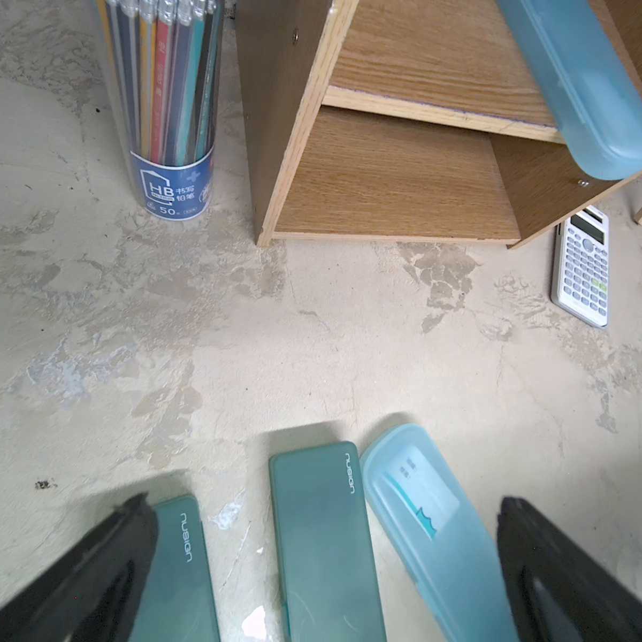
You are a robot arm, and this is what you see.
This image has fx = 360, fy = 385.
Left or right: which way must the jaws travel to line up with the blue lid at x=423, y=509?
Right.
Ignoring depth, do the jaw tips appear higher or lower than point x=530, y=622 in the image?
Higher.
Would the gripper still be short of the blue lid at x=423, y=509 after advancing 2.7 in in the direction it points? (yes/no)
Yes.
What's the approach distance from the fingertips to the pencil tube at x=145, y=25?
Approximately 0.146 m.
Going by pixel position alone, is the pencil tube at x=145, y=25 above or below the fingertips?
Above.
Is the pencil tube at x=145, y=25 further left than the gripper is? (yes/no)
Yes.
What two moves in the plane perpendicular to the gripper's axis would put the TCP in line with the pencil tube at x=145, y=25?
0.087 m left / 0.125 m up.
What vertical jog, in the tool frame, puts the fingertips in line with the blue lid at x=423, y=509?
0.181 m down.
